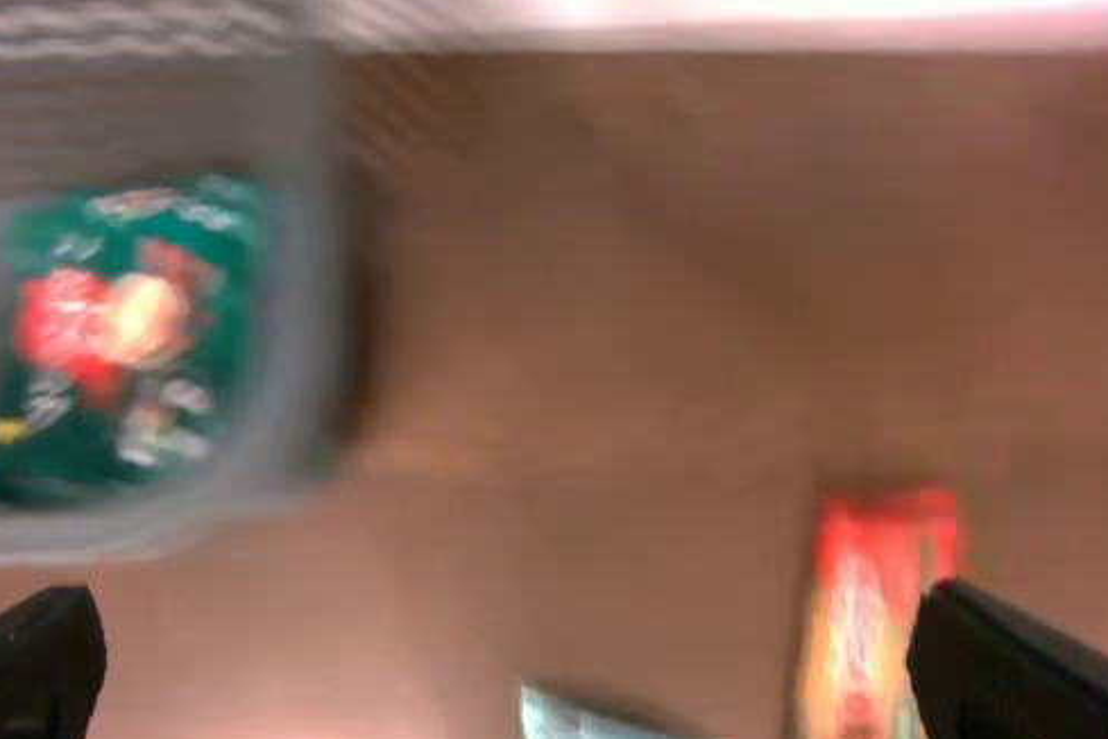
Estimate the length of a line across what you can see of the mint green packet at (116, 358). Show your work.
Actual span ≈ 20.4 cm
Edge pixels: (96, 494), (143, 187)
Span in the image = √((143 − 96)² + (494 − 187)²) = 311 px
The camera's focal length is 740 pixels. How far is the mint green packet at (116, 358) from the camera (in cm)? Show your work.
Depth = focal length × actual span ÷ span in the image = 740 × 20.4 ÷ 311 = 48.5 cm
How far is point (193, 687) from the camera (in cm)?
46.2
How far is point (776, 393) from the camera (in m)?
0.51
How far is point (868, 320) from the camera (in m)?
0.53
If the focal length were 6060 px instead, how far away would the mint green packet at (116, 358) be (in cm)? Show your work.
Depth = focal length × actual span ÷ span in the image = 6060 × 20.4 ÷ 311 = 397.5 cm
